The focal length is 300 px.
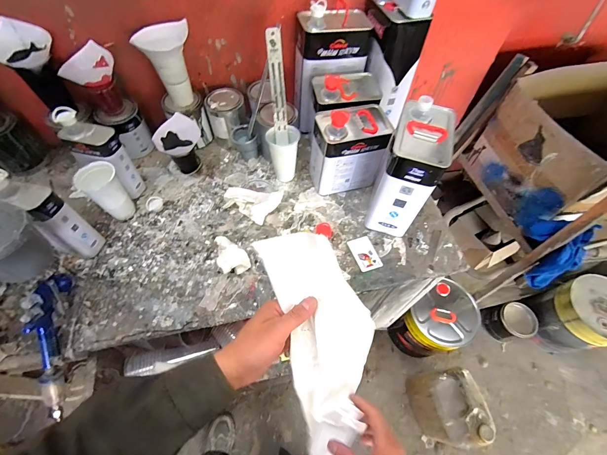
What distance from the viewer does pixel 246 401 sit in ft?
4.073

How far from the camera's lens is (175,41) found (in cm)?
65.1

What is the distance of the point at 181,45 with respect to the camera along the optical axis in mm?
660

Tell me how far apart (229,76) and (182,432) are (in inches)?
32.58

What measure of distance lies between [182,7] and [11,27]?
1.129 ft

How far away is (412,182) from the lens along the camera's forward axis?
56.8 cm

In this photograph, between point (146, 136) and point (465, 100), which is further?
point (465, 100)

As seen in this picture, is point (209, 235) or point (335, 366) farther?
point (209, 235)

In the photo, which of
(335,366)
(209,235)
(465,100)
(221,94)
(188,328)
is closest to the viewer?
(335,366)

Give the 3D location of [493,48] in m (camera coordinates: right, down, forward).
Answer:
(0.513, -0.485, 0.801)

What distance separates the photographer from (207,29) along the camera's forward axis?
71.3 centimetres

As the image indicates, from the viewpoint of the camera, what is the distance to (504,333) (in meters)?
1.315

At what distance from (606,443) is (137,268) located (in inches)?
73.54

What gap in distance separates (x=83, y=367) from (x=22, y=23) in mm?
727

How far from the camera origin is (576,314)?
1.110 meters

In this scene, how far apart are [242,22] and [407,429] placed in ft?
4.961

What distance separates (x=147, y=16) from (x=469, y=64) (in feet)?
2.727

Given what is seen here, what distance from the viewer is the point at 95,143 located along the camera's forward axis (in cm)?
64.1

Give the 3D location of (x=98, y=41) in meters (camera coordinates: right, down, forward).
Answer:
(-0.474, -0.432, 0.687)

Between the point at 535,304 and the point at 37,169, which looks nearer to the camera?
the point at 37,169

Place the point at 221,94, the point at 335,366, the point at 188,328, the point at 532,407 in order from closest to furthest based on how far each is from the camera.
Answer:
the point at 335,366
the point at 188,328
the point at 221,94
the point at 532,407

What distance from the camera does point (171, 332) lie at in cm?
62.6

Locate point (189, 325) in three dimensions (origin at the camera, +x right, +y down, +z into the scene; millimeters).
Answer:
(-241, 207, 625)
